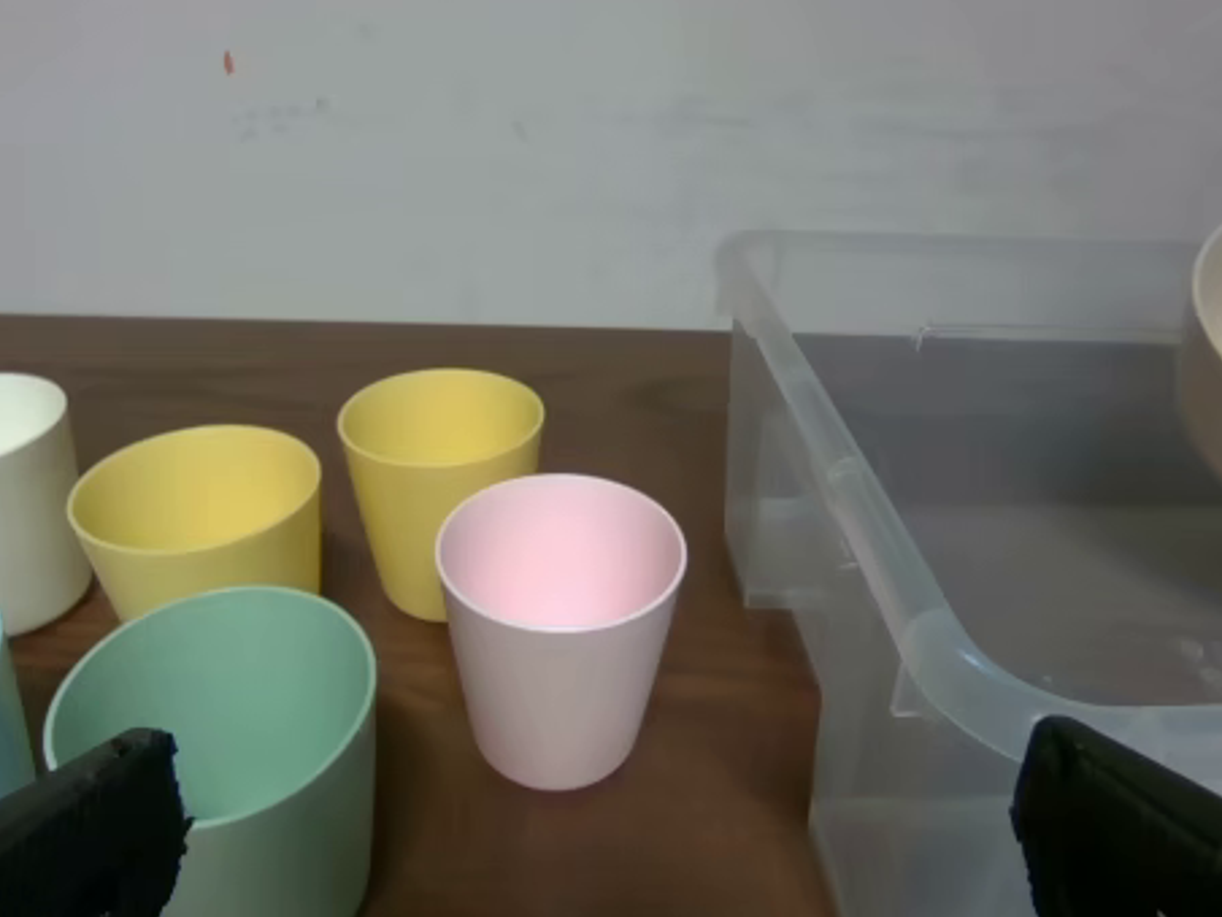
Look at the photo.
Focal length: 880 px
Measured from the camera, the closer of the yellow bowl at (x=193, y=507) and the mint cup at (x=241, y=672) is the mint cup.
Based on the photo, the length of the pink cup at (x=560, y=542) is estimated at 10 centimeters.
The real width of the pink cup at (x=560, y=542) is roughly 6 centimeters.
